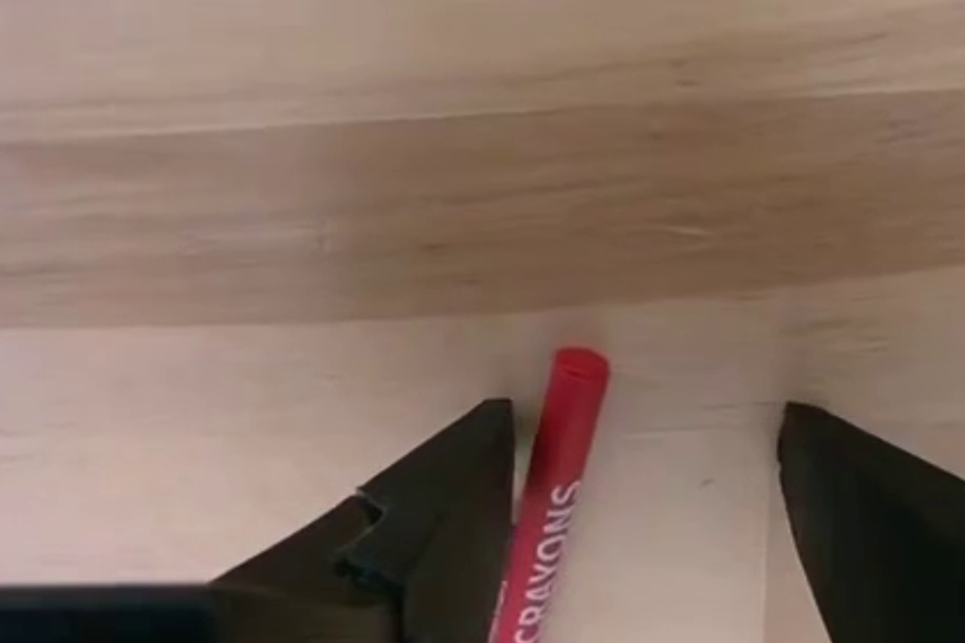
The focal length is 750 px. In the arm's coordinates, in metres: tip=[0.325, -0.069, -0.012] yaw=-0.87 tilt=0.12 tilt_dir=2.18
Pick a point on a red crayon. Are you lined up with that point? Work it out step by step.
Red crayon: at (543, 538)
Going straight down, the gripper lands at: (658, 428)
Error right in the picture ~ -0.016 m
Error up in the picture ~ -0.014 m
Picture right, in the arm's axes = (cos(yaw), sin(yaw)) = (cos(-0.87), sin(-0.87)) = (0.645, -0.764)
Picture up, in the arm's axes = (-sin(yaw), cos(yaw)) = (0.764, 0.645)
Move = error right * picture right + error up * picture up = -0.016 * (0.645, -0.764) + (-0.014) * (0.764, 0.645) = (-0.021, 0.003) m
Goal = tip + move = (0.325, -0.069) + (-0.021, 0.003) = (0.304, -0.066) m
Distance to move = sqrt((-0.021)**2 + 0.003**2) = 0.021 m
Lined up (within 0.02 m)? 0.021 >= 0.02, so no
